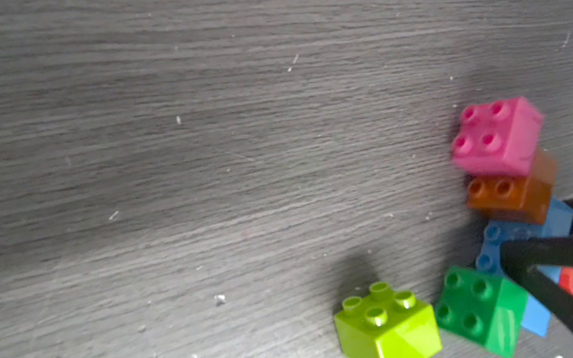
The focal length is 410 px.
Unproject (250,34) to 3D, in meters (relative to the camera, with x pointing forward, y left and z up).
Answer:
(0.174, 0.016, 0.058)

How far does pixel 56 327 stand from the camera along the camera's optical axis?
0.139 metres

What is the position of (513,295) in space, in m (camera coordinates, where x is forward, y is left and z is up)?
(0.200, -0.105, -0.051)

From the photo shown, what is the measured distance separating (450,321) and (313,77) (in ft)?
0.425

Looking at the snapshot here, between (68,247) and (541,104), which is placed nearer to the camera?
(68,247)

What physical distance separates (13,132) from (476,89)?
0.228m

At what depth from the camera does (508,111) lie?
0.204 meters

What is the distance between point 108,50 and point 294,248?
0.108 meters

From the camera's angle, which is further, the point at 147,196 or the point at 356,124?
the point at 356,124

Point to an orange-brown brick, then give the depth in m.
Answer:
(513, 195), 0.210 m

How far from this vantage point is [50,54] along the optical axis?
0.139m

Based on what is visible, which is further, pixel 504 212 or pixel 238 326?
pixel 504 212

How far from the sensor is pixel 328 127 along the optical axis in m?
0.192

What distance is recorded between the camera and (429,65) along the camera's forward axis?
22.1 centimetres

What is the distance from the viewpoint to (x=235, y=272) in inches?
6.70

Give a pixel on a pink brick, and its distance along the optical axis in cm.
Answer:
(495, 136), 20.5 cm

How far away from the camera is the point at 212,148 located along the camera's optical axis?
0.166m

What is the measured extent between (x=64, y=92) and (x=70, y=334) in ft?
0.267

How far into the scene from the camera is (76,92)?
5.61 inches
